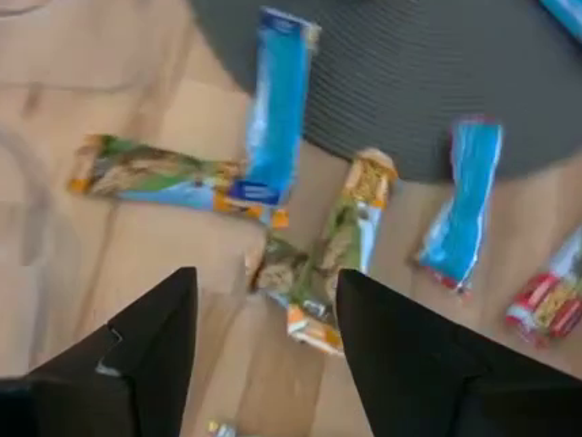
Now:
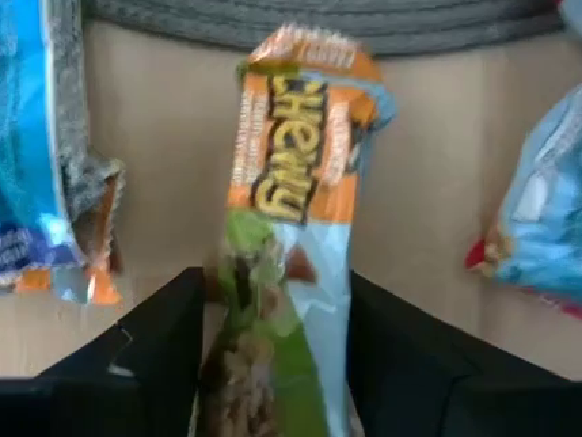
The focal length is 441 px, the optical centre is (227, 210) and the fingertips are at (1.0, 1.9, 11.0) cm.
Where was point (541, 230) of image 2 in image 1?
[436, 242]
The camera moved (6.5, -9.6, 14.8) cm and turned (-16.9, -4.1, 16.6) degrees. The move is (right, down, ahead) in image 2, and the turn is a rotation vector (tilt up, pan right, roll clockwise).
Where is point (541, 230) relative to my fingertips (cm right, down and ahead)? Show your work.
In image 1: (436, 242)
Lens distortion: small
With the camera's turn undone = (436, 242) rotated by (16.9, 4.1, -16.6) degrees = (467, 38)
Shift in y = 38 - 230 = -192 px
Pixels from centre = 38 - 210 = -172 px
Depth = (focal length * move down - pixels from centre * move ahead) / shift = (441 * (-9.6) - (-172) * 14.8) / (-192) = (-4233.6 - (-2545.6)) / (-192) = -1688 / (-192) = 8.8 cm
Right of the camera = (x - centre x) * depth / focal length = (541 - 227) * 8.8 / 441 = 6.3 cm
Down from the camera = (y - centre y) * depth / focal length = (230 - 210) * 8.8 / 441 = 0.4 cm
From the fingertips = (right, down, depth) - fingertips = (6.3, 0.4, 8.8) - (1.0, 1.9, 11.0) = (5.3, -1.5, -2.2) cm
Between the fingers? no
